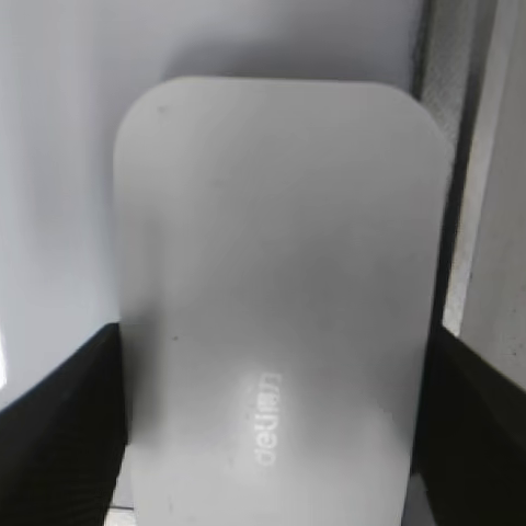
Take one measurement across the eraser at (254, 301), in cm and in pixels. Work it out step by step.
Physical size ≈ 5.9 cm
Opposite edges: (121, 301), (431, 301)
Size in the image = 431 - 121 = 310 px
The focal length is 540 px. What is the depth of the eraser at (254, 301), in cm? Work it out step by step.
Distance from the camera = focal length × physical size / size in the image = 540 × 5.9 / 310 = 10.3 cm
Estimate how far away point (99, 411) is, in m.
0.09
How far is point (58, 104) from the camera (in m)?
0.14
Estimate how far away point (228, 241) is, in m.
0.10
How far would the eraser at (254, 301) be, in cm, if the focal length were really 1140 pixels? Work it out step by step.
Distance from the camera = focal length × physical size / size in the image = 1140 × 5.9 / 310 = 21.7 cm
